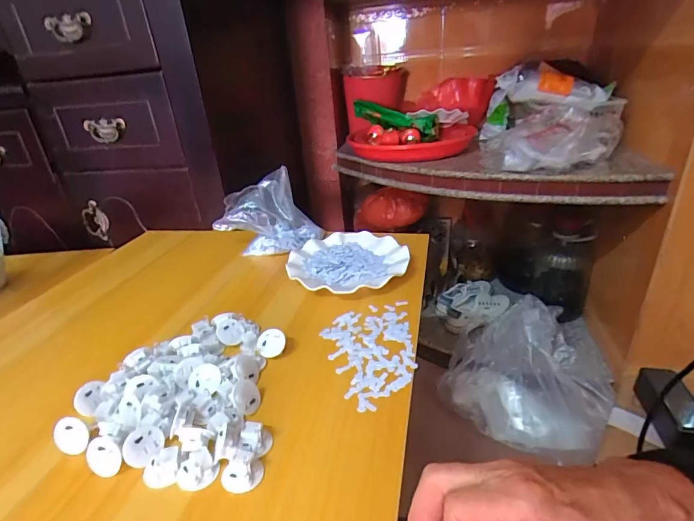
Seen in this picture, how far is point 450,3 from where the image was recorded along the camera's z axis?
1143mm

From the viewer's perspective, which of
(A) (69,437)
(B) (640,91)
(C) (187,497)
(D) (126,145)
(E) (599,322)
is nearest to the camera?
(C) (187,497)

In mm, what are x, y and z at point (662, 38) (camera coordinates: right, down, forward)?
(633, -446, 805)

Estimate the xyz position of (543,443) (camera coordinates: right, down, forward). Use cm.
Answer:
(45.5, 42.1, 92.5)

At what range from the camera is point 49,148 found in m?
0.860

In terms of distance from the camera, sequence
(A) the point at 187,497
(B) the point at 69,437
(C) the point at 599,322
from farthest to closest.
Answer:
(C) the point at 599,322
(B) the point at 69,437
(A) the point at 187,497

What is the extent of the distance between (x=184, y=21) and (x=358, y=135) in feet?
1.967

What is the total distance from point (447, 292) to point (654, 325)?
549mm

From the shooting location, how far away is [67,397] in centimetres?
45.5

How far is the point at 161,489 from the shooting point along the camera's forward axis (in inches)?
12.67

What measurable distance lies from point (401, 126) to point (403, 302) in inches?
27.55

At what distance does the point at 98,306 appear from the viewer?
1.982 feet

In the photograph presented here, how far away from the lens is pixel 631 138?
2.986 feet

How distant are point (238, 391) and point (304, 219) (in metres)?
0.406

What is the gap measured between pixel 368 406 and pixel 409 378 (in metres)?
0.056

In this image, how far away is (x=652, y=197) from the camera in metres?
0.802

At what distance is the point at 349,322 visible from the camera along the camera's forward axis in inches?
19.83

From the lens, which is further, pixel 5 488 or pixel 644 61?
pixel 644 61

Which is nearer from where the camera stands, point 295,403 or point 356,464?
point 356,464

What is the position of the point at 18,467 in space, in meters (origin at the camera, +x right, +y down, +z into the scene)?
(-0.295, 0.186, 0.361)

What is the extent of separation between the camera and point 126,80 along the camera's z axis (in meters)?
0.718

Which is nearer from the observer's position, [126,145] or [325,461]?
[325,461]

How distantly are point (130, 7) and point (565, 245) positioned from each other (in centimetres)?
116.8
